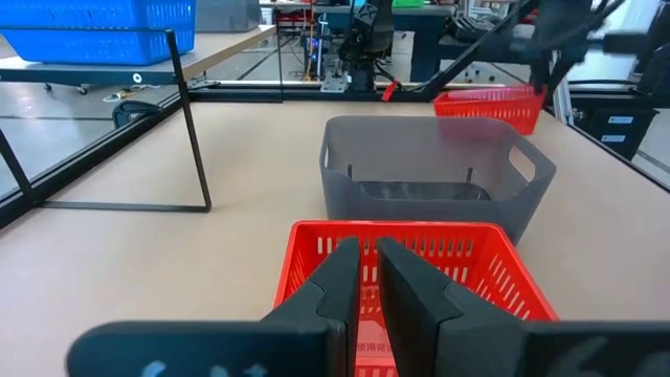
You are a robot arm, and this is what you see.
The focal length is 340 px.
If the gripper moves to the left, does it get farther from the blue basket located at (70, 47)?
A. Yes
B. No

B

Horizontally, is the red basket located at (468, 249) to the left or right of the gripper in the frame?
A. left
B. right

B

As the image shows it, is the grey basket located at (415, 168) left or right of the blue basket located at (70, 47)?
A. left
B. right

B

